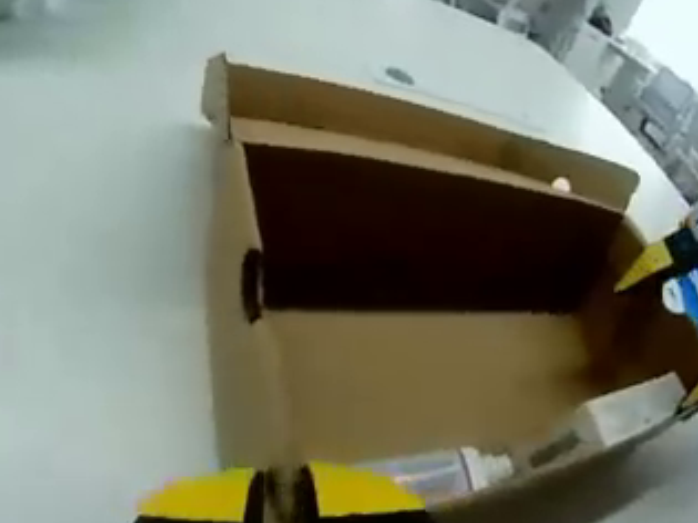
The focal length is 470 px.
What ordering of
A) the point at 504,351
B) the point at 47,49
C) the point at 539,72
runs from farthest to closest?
the point at 539,72
the point at 47,49
the point at 504,351

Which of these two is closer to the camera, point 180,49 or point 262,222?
point 262,222

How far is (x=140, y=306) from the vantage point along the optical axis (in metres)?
0.219

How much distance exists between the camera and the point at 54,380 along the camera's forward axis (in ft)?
0.577

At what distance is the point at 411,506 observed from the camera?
8.9cm

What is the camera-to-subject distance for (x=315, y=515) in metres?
0.086

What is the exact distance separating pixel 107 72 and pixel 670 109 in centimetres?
495.0

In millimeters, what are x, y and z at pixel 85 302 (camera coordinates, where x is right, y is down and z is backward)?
(-131, 21, -207)

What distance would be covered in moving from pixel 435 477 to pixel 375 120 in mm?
281

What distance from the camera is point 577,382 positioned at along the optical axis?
0.301 meters

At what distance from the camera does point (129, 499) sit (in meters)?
0.158

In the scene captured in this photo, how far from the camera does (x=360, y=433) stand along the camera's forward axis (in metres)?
0.213

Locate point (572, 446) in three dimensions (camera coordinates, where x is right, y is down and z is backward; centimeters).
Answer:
(11.7, 9.2, -20.6)

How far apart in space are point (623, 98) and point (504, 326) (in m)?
4.958

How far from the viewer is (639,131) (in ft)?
13.059

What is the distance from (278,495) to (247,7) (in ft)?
2.008

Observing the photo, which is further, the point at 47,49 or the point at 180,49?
the point at 180,49

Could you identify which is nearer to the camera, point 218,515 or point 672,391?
point 218,515

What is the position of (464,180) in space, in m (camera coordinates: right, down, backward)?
(0.061, -0.042, -0.240)

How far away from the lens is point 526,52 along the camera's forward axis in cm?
100.8

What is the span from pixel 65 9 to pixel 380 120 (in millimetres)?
389

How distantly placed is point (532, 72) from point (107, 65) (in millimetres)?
830

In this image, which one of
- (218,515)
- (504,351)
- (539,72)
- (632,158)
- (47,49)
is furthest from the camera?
(539,72)
